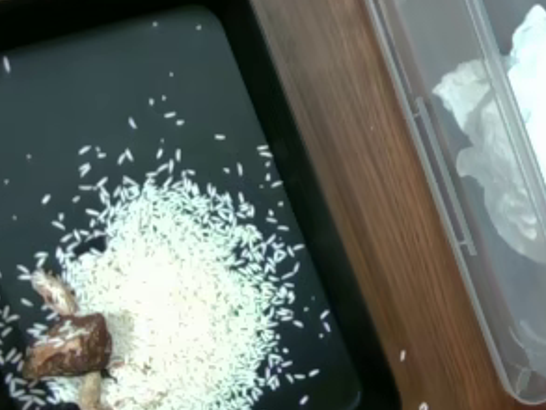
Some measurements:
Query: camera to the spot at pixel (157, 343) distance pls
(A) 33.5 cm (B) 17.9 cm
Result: A
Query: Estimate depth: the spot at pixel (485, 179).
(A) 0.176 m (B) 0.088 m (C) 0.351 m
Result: C
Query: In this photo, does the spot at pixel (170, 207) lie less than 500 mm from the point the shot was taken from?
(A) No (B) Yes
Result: B
